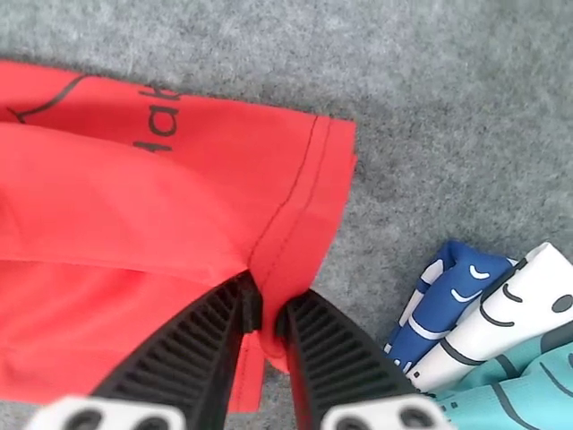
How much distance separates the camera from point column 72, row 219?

roughly 16.7 centimeters

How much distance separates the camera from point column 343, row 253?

roughly 21.1 centimeters

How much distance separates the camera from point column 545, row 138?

roughly 20.2 centimeters

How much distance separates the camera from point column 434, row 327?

roughly 19.8 centimeters

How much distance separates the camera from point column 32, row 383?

roughly 19.0 centimeters

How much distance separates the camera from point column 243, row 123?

roughly 16.8 centimeters

